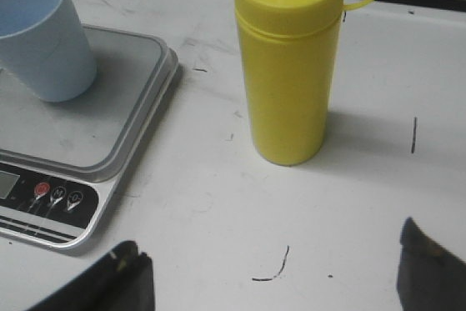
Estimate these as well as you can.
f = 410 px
> If the picture were gradually cropped from its right side, which of the bottle seen at column 288, row 4 or the cup would survive longer?
the cup
> When passing the bottle seen at column 288, row 4 over to the cup, does the object travel rightward in the photo?
no
> To find the scale seen at column 67, row 152 in a copy of this photo flipped top-to-bottom, should you look on the right or left?
left
> If the scale seen at column 67, row 152 were slid straight up to the top edge of the photo, would it still be in the right half?
no
